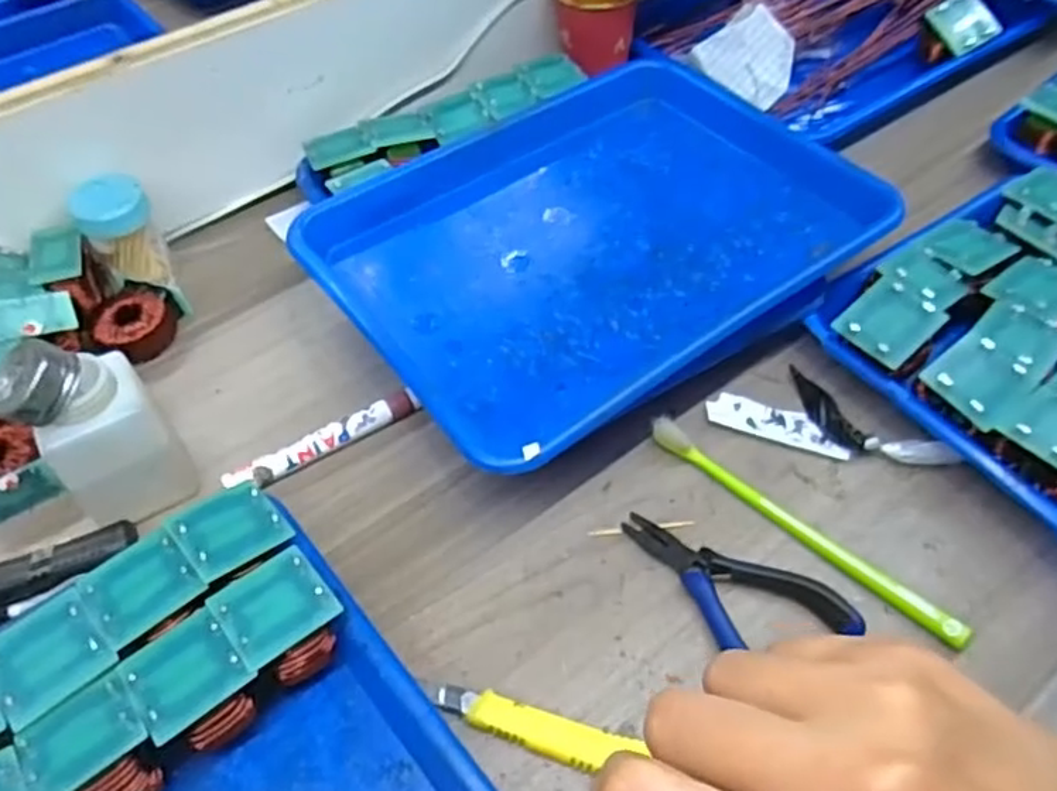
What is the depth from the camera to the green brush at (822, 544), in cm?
43.7
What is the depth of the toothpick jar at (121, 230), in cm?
54.6
